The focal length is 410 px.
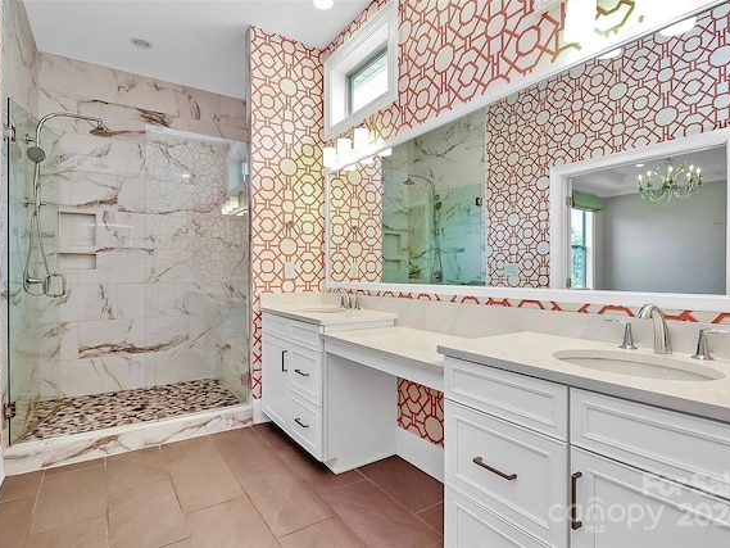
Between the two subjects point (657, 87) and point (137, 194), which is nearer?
point (657, 87)

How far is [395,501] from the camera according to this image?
196cm

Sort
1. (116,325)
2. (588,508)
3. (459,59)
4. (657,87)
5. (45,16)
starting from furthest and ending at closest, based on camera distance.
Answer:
(116,325) → (45,16) → (459,59) → (657,87) → (588,508)

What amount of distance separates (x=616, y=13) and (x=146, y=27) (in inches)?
119

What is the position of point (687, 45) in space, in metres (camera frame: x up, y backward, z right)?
(0.73, -1.32, 1.04)

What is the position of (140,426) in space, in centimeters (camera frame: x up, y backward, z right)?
(-97, -259, -142)

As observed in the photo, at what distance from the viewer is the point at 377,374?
2.40 m

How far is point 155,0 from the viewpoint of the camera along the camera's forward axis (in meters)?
2.67

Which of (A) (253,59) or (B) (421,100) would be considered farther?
(A) (253,59)

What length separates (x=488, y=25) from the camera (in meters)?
1.96

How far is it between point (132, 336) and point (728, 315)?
3968 mm

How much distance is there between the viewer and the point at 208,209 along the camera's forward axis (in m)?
3.47

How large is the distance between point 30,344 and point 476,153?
3236 mm

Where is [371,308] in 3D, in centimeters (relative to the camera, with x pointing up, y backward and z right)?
(-23, -273, 4)

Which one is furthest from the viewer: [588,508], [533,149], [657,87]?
[533,149]

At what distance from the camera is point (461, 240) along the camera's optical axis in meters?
2.12

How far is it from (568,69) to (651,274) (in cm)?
86

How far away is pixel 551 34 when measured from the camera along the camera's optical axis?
1.70 m

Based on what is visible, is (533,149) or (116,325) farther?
(116,325)

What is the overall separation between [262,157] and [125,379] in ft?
7.49

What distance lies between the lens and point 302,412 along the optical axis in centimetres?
237

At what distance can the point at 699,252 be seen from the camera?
4.22 feet

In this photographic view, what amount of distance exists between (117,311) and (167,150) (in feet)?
4.82
